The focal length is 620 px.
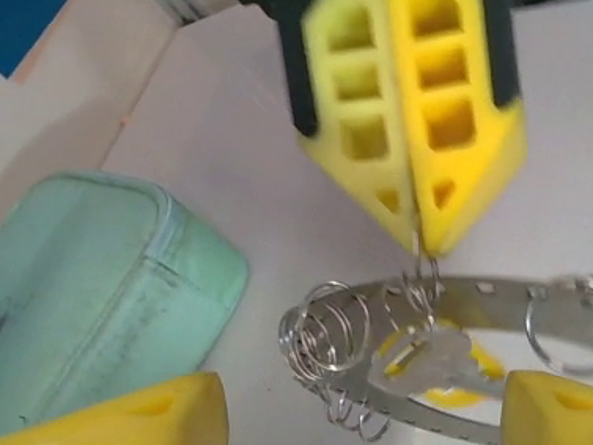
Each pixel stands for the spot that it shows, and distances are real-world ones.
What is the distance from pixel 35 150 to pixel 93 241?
0.327m

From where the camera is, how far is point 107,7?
0.828m

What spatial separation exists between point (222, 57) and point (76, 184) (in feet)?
0.904

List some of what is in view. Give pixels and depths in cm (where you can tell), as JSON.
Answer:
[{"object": "keyring", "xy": [573, 340]}, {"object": "yellow-headed key", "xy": [434, 359], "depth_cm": 14.6}]

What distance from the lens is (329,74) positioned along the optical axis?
13.2cm

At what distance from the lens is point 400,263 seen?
1.301ft

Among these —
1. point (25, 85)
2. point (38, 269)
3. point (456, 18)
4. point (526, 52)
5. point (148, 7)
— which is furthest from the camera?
point (148, 7)

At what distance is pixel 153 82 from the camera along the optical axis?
80.2 cm

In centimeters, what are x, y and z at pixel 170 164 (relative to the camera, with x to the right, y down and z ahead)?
(-12.9, -6.1, 65.1)

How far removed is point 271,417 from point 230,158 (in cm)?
27.2

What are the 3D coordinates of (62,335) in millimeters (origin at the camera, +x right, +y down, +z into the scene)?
(-147, 71, 411)

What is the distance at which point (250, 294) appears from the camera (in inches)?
18.30

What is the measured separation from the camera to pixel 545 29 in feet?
1.429

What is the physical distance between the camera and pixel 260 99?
0.620 m

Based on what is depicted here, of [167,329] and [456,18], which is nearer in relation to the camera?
[456,18]

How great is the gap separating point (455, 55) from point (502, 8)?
0.013m

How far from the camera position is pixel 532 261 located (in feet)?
1.116

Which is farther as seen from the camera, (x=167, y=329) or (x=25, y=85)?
(x=25, y=85)
